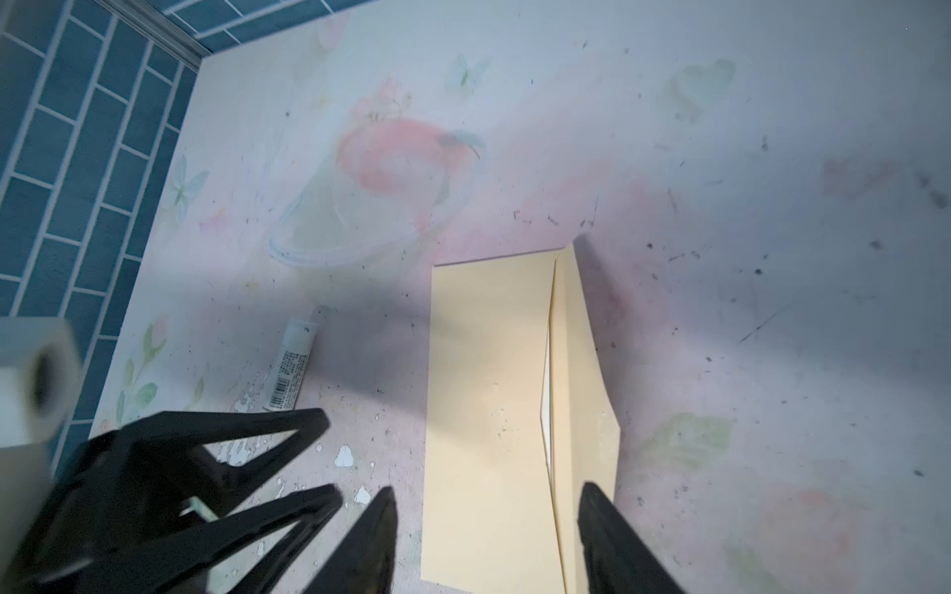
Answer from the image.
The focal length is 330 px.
> To set a sponge in the opposite half of the image from the barcode at (281, 390), should the robot put it in the left or right half?
right
> Suppose someone at the camera is told the envelope at (489, 384) is rightward of the barcode at (281, 390). Were they told the truth?
yes
